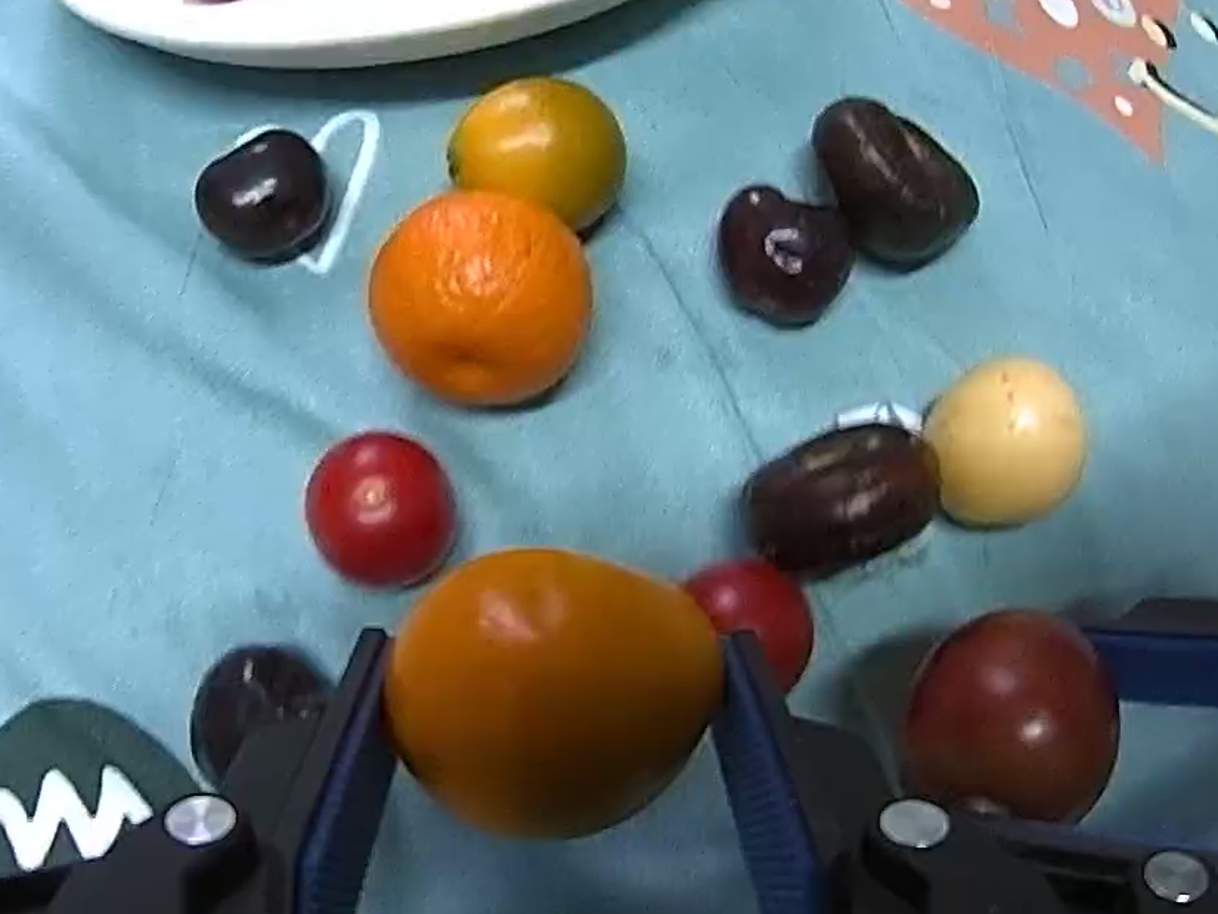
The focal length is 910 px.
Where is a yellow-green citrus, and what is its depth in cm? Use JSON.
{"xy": [538, 151], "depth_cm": 19.1}
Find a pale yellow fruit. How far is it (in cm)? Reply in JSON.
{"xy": [1004, 443], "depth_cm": 16.7}
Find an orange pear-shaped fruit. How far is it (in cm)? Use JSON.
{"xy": [545, 691], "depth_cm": 9.6}
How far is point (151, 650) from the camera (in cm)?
17.7
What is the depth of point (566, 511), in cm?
19.2
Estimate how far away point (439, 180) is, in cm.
22.0
